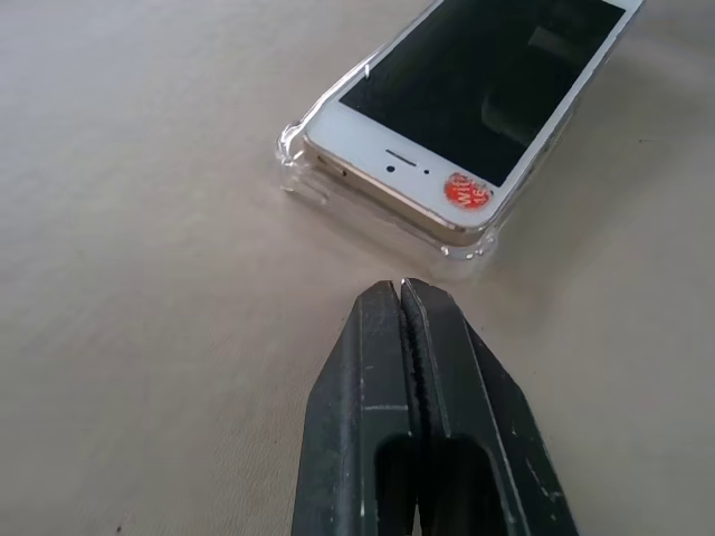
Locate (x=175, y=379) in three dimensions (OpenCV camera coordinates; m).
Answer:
(-0.038, 0.023, 0.091)

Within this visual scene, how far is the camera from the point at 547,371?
0.10 meters

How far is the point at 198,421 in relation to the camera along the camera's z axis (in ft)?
0.29

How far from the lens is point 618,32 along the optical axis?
0.433 ft

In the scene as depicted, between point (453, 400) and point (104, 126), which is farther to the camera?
point (104, 126)

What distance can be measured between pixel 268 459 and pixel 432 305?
0.04 meters

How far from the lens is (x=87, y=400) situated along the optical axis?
0.09 m

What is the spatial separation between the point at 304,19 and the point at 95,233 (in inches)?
3.87

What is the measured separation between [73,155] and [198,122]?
3.3 centimetres

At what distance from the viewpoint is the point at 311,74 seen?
137 millimetres

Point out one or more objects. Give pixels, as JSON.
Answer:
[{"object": "clear plastic phone case", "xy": [298, 153]}]

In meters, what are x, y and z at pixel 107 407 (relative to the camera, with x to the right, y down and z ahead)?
(-0.050, 0.028, 0.088)

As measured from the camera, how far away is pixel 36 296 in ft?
0.31

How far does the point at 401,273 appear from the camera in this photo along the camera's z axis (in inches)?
4.35

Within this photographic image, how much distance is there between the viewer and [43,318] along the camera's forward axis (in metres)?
0.09

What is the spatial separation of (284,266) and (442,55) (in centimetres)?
7.7

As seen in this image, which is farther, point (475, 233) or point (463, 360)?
point (475, 233)

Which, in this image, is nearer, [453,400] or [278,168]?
[453,400]
